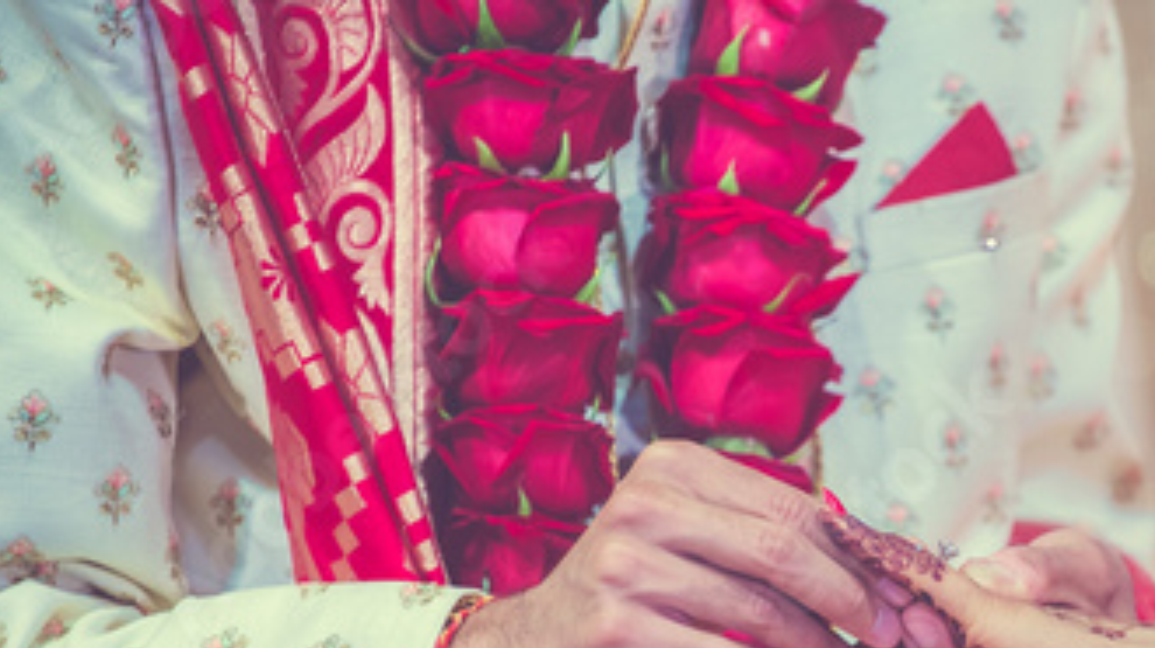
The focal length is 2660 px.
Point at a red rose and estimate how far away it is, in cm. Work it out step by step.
Location: (530, 106)
Edges: (428, 99), (631, 117)
Size in pixels = √((631 − 428)² + (117 − 99)²) = 204 px
Real size ≈ 7.5 cm
Depth = focal length × real size / size in pixels = 2660 × 7.5 / 204 = 97.8 cm
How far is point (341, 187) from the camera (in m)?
0.978
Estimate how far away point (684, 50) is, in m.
1.061
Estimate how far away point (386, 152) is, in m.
0.983
